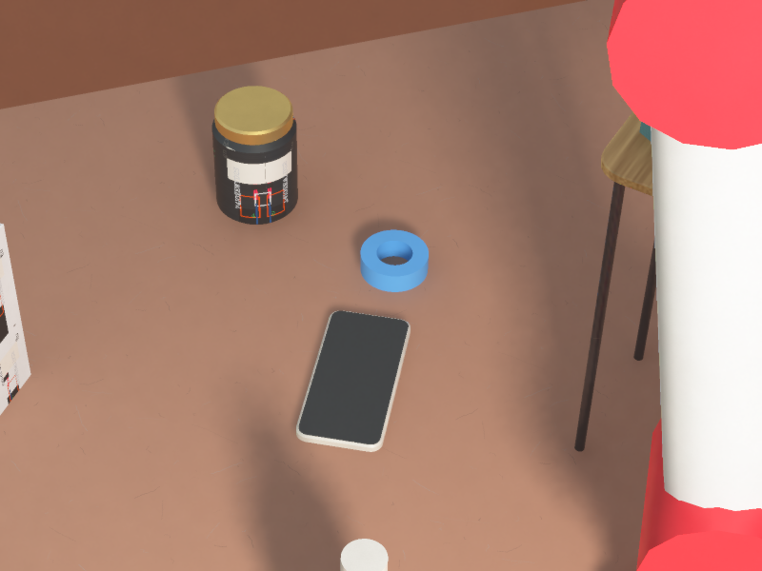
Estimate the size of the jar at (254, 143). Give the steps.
True size ~ 12.4 cm
Endpoints: (253, 86), (256, 224)
Apparent size = sqrt((256 - 253)**2 + (224 - 86)**2) = 138 px
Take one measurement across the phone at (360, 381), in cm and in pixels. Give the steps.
True size ~ 7.0 cm
Endpoints: (314, 370), (395, 390)
Apparent size = sqrt((395 - 314)**2 + (390 - 370)**2) = 83 px
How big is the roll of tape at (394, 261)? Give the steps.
True size ~ 5.9 cm
Endpoints: (360, 261), (428, 261)
Apparent size = 428 - 360 = 68 px
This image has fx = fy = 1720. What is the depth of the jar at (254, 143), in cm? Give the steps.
Depth = focal length * true size / apparent size = 1720 * 12.4 / 138 = 154.6 cm
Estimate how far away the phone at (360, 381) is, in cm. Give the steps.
Depth = focal length * true size / apparent size = 1720 * 7.0 / 83 = 145.1 cm
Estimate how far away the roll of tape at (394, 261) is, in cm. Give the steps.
Depth = focal length * true size / apparent size = 1720 * 5.9 / 68 = 149.2 cm
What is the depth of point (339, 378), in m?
1.417
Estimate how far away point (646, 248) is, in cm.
154.9
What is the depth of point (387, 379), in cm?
141.7
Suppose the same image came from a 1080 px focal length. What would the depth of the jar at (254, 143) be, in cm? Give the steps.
Depth = focal length * true size / apparent size = 1080 * 12.4 / 138 = 97.0 cm
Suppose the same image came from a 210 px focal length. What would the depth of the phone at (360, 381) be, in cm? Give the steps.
Depth = focal length * true size / apparent size = 210 * 7.0 / 83 = 17.7 cm
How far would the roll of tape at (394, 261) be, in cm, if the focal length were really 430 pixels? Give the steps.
Depth = focal length * true size / apparent size = 430 * 5.9 / 68 = 37.3 cm
